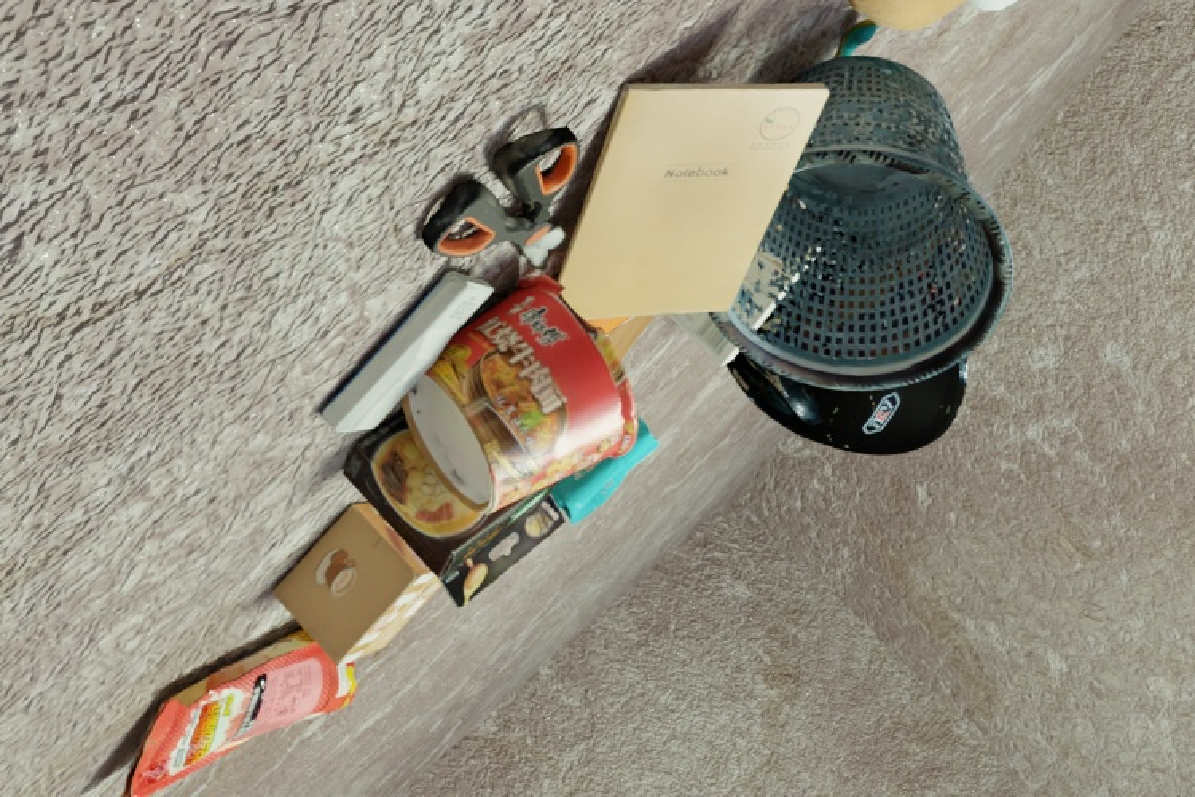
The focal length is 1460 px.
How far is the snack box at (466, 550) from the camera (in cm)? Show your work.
Edges: (390, 416), (517, 563)
True size: about 13.6 cm
Apparent size = sqrt((517 - 390)^2 + (563 - 416)^2) = 194 px
Depth = focal length * true size / apparent size = 1460 * 13.6 / 194 = 102.4 cm
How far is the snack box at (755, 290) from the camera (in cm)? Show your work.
Edges: (779, 256), (700, 342)
True size: about 11.0 cm
Apparent size = sqrt((779 - 700)^2 + (342 - 256)^2) = 117 px
Depth = focal length * true size / apparent size = 1460 * 11.0 / 117 = 137.3 cm
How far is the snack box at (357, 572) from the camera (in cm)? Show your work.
Edges: (308, 635), (403, 540)
True size: about 10.3 cm
Apparent size = sqrt((403 - 308)^2 + (635 - 540)^2) = 134 px
Depth = focal length * true size / apparent size = 1460 * 10.3 / 134 = 112.2 cm
